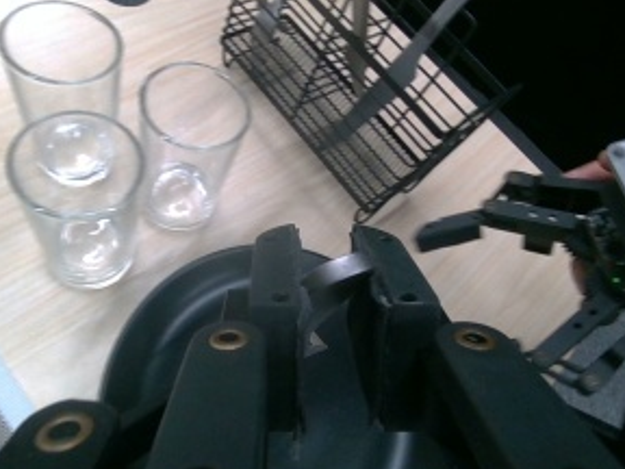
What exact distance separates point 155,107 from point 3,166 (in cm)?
13.0

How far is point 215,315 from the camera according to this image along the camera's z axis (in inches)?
12.11

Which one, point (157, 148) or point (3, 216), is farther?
point (3, 216)

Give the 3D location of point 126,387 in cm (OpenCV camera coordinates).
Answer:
(-10.6, 8.7, 26.0)

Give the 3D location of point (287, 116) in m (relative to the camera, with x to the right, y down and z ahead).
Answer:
(-0.022, -0.098, 0.392)

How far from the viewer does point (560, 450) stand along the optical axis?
5.4cm

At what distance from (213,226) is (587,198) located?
241mm

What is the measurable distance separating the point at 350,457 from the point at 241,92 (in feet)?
0.779

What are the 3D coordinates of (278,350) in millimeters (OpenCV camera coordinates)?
(-6, 20, 81)

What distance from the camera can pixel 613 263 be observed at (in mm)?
247

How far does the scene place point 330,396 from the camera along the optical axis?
316mm

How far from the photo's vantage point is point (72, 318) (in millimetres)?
290

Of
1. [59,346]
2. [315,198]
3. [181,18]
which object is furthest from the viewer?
[181,18]

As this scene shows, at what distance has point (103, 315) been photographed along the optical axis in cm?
29.7

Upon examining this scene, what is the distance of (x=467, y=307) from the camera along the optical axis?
409 millimetres

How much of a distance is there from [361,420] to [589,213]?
184mm

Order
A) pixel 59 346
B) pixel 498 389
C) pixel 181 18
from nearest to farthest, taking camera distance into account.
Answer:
pixel 498 389
pixel 59 346
pixel 181 18

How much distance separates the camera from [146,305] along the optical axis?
10.80 inches

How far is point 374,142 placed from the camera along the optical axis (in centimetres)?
45.0

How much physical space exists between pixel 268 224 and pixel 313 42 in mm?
184

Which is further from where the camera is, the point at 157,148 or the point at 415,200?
the point at 415,200

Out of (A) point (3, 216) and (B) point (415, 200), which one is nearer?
(A) point (3, 216)

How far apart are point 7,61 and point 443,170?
37.3 cm
